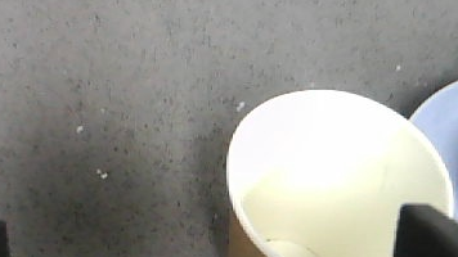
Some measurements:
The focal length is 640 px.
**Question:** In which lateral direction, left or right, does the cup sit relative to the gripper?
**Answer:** right

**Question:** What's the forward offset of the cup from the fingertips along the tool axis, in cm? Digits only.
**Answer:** 16.2

